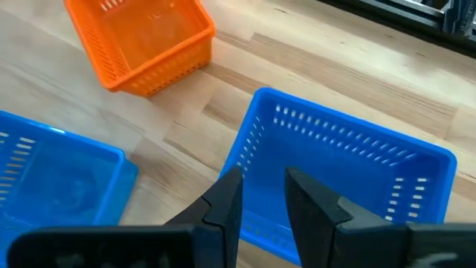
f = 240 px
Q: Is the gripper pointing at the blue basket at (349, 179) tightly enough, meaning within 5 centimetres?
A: No
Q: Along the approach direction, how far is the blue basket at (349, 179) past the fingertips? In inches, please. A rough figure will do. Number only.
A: 4
